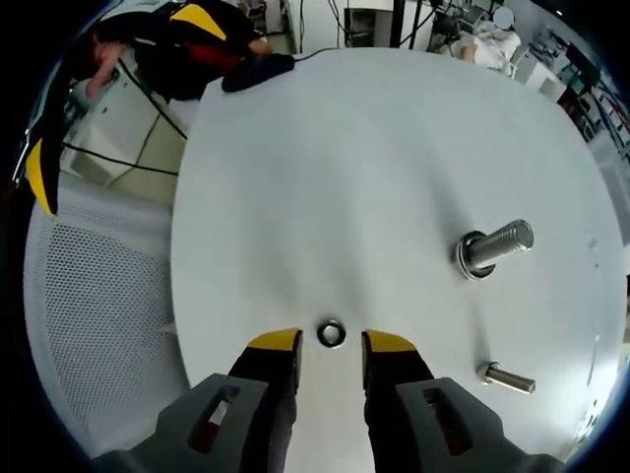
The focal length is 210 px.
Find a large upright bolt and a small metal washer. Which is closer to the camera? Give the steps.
Large upright bolt: at (492, 245), depth ≈ 9.5 cm
Small metal washer: at (332, 333), depth ≈ 13.3 cm
Compare the depths: 9.5 < 13.3
Closer: large upright bolt
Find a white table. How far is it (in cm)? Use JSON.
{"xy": [344, 176], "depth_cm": 16.6}
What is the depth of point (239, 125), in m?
0.199
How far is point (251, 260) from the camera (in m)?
0.153
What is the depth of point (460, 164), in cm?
16.3
